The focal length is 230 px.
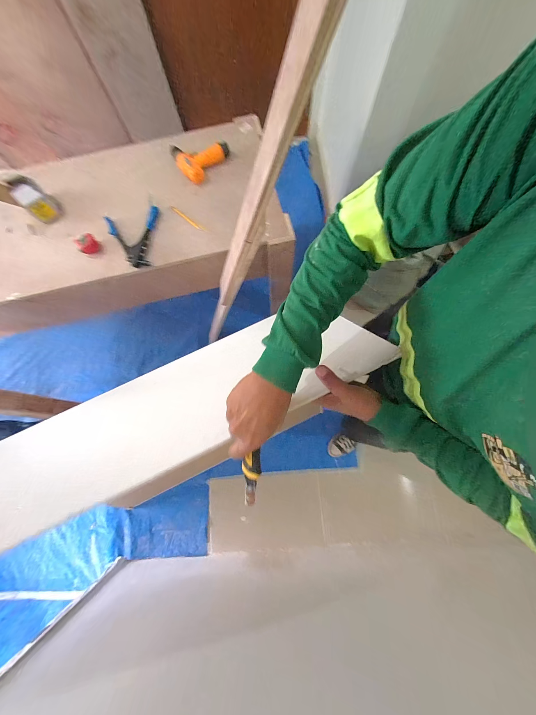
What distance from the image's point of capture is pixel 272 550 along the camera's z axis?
1.215 meters

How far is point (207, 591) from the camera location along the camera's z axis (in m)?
1.007

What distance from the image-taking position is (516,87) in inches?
6.20

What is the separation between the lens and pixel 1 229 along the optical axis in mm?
838

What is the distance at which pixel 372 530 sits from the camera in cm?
136.4

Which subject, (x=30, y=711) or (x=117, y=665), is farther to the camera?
(x=117, y=665)

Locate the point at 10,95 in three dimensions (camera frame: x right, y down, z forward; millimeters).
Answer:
(-1493, -1514, 1350)

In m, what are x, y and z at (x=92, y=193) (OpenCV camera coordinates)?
(-0.679, -0.635, 0.901)

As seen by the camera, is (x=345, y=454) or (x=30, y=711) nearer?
(x=30, y=711)

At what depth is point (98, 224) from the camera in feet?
2.874

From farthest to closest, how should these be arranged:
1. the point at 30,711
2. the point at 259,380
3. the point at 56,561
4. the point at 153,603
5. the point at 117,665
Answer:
the point at 56,561 → the point at 153,603 → the point at 117,665 → the point at 30,711 → the point at 259,380

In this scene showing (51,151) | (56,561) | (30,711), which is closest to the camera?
(30,711)

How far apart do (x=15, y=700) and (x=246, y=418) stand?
110.4cm

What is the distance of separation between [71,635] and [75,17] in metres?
2.680

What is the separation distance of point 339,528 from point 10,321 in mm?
1877

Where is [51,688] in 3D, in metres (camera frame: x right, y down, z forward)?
(-0.606, 0.927, 0.653)

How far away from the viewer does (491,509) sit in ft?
1.136

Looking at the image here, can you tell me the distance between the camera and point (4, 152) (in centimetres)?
163.7

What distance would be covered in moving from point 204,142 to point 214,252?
0.560m

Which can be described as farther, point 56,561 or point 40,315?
point 56,561

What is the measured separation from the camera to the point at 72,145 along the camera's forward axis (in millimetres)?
1635

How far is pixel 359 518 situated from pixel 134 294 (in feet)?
5.621

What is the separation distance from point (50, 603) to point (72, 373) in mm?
1209
